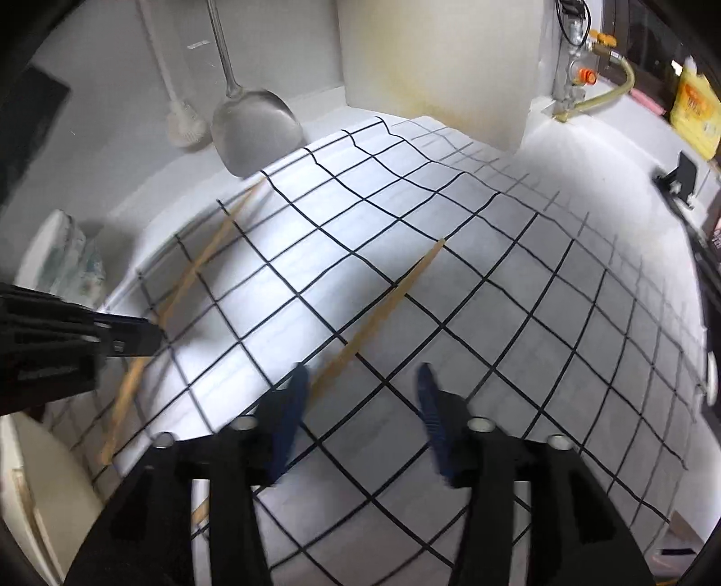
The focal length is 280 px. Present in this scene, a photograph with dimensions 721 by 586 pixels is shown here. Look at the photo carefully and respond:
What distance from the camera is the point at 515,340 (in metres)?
0.15

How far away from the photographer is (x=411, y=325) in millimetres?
157

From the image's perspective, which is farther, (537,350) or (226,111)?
(226,111)

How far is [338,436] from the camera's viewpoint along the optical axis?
128 mm

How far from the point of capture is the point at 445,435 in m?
0.07

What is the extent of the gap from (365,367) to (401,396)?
0.99 inches

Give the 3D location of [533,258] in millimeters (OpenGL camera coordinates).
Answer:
(127, 37, -174)

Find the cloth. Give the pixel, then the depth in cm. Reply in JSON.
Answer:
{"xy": [517, 315], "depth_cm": 15.4}

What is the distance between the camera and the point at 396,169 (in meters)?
0.24

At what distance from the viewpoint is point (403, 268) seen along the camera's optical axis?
17.7 centimetres

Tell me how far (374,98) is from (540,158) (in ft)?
0.81

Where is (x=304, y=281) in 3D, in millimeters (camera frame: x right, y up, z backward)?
(-38, 17, -179)

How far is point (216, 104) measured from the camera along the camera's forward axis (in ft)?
0.75

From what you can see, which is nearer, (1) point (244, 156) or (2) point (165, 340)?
(2) point (165, 340)

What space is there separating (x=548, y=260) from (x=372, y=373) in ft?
0.51

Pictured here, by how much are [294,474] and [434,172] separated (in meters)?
0.26

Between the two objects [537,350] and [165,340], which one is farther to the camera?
[165,340]

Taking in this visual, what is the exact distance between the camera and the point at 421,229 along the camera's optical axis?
0.637 feet
